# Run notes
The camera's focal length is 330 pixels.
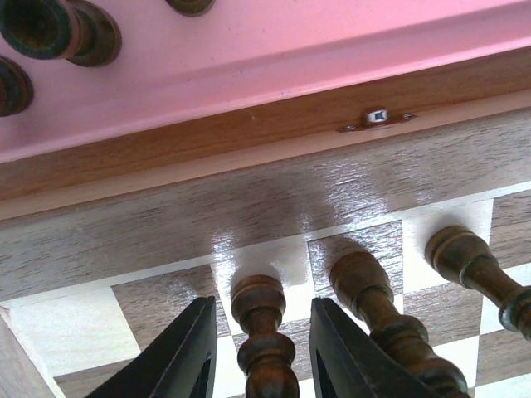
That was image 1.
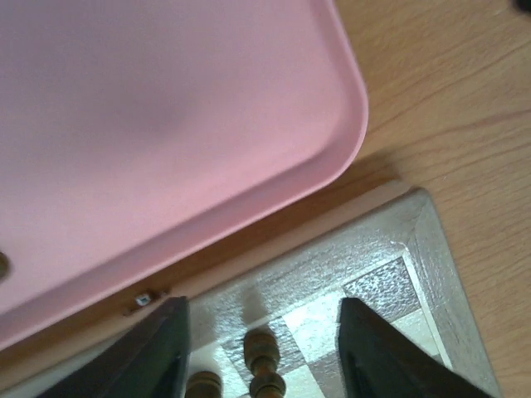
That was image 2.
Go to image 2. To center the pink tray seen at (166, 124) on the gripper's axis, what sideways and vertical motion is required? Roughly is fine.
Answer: 4 cm left, 4 cm up
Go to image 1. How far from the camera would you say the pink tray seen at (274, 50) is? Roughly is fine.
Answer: 10 cm
